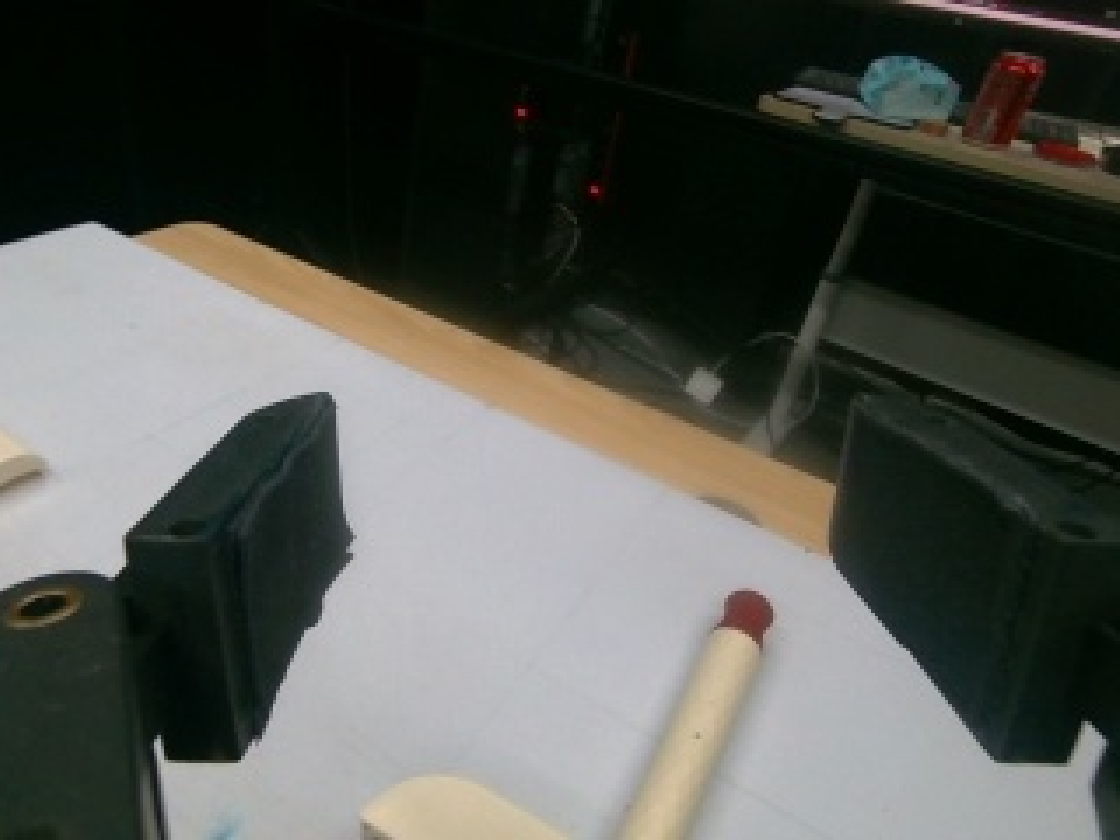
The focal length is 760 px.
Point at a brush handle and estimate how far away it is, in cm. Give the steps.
Pixel: (666, 806)
Endpoints: (675, 709), (729, 734)
Size in pixels = √((729 - 675)² + (734 - 709)²) = 60 px
Physical size ≈ 2.1 cm
Distance from the camera = focal length · physical size / size in pixels = 760 · 2.1 / 60 = 26.6 cm
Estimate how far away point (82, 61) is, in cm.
115.6
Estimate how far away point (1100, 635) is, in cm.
6.8
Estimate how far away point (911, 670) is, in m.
0.34
